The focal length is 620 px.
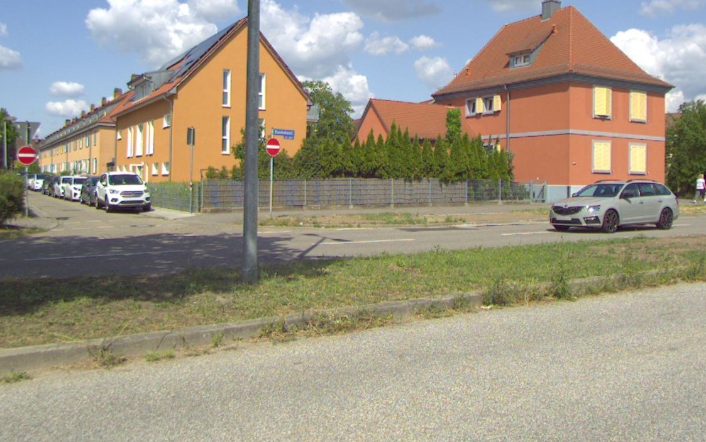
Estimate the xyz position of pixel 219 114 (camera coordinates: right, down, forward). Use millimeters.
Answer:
(-8369, -6433, 38088)

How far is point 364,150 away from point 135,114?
24355mm

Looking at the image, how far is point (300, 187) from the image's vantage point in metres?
25.4

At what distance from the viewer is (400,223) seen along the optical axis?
1919 centimetres

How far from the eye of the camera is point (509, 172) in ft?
106

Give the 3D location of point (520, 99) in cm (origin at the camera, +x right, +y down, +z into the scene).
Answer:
(913, -640, 3401)

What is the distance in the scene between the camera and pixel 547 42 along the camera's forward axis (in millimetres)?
34486

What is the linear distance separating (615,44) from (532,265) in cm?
3161

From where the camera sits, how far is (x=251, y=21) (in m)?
7.38

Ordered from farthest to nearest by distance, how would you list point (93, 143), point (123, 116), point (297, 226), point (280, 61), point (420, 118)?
1. point (93, 143)
2. point (123, 116)
3. point (280, 61)
4. point (420, 118)
5. point (297, 226)

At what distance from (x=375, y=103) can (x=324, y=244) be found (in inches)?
913

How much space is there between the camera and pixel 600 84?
1282 inches

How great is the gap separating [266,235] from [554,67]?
22.5m

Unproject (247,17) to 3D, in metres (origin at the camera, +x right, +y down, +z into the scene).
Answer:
(-1.29, -2.39, 7.33)

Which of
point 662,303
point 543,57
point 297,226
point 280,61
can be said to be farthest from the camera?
point 280,61

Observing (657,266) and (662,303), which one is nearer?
(662,303)

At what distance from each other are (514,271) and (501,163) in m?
24.1

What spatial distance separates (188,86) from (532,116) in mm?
20075

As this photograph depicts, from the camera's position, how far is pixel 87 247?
39.8ft

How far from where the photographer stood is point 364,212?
21.3 metres

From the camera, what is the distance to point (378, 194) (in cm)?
2743

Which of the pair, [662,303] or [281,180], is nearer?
[662,303]

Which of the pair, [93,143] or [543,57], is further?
[93,143]
